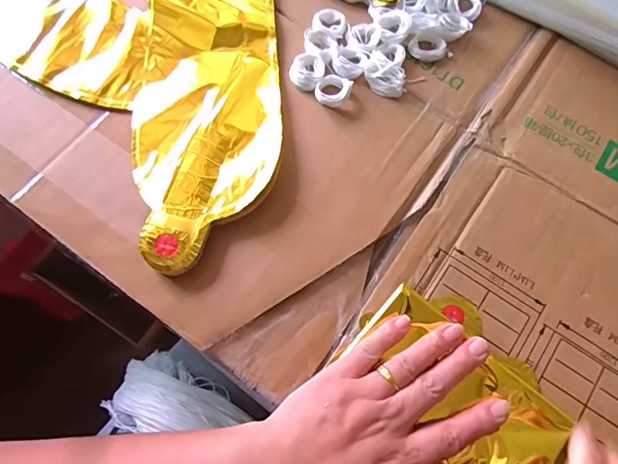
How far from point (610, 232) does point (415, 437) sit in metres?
0.207

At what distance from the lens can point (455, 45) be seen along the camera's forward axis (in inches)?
14.91

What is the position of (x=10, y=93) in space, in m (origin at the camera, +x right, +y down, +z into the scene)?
(-0.237, -0.110, 0.379)

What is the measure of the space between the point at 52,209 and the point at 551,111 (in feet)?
1.290

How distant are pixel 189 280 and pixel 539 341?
9.56 inches

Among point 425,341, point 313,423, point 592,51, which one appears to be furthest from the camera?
point 592,51

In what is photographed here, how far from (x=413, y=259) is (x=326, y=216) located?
7.0 cm

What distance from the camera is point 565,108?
0.353 m

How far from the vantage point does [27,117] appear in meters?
0.366

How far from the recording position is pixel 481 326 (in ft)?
0.980

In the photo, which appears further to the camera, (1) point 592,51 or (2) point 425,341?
(1) point 592,51

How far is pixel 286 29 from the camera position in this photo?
0.385 metres

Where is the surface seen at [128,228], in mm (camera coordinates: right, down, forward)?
(-127, -3, 331)

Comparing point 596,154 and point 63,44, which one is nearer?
point 596,154

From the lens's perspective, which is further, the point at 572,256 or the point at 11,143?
the point at 11,143

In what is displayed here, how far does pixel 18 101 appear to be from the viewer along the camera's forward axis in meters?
0.373

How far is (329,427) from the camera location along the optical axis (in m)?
0.255

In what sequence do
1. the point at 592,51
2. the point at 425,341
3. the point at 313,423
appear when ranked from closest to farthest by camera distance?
1. the point at 313,423
2. the point at 425,341
3. the point at 592,51

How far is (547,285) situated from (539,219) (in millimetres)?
50

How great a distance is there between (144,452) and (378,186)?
0.735 feet

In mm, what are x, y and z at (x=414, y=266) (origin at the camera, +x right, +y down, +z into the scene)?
(76, 25, 314)

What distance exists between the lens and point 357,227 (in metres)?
0.323

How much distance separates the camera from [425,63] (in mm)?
374
